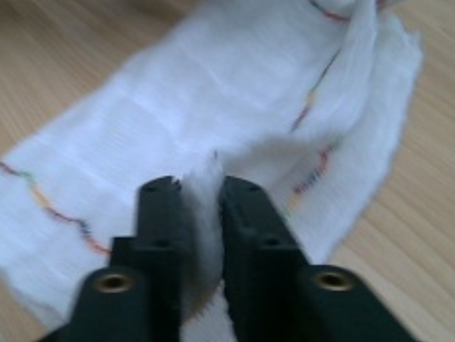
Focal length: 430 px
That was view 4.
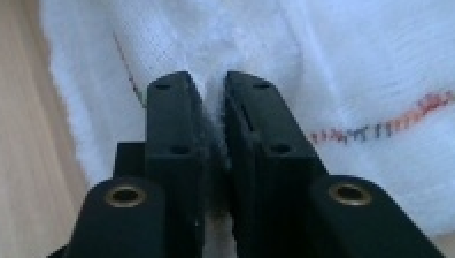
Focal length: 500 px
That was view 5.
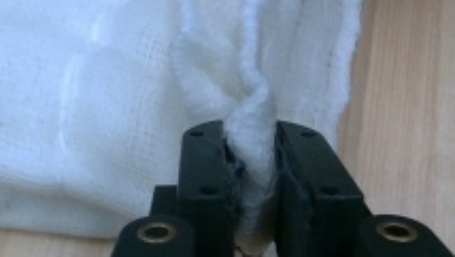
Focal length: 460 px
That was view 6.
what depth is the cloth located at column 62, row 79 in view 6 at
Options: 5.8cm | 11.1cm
11.1cm
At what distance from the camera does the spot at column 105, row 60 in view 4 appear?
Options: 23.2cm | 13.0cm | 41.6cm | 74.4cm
23.2cm
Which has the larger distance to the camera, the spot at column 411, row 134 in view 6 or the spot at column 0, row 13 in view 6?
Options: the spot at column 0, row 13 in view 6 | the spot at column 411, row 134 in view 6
the spot at column 411, row 134 in view 6
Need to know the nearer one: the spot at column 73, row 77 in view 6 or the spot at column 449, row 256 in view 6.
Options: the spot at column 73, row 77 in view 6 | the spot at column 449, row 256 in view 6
the spot at column 449, row 256 in view 6
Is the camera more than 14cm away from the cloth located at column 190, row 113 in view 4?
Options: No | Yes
Yes
